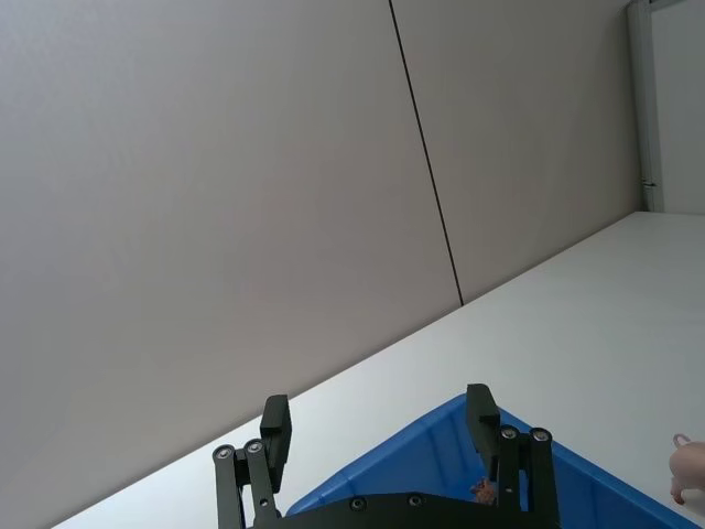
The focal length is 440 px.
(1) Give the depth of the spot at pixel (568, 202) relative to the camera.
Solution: roughly 72.3 cm
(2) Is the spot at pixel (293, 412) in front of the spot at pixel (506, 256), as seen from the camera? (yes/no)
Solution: yes
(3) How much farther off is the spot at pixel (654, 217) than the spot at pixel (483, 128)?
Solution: roughly 12.1 cm
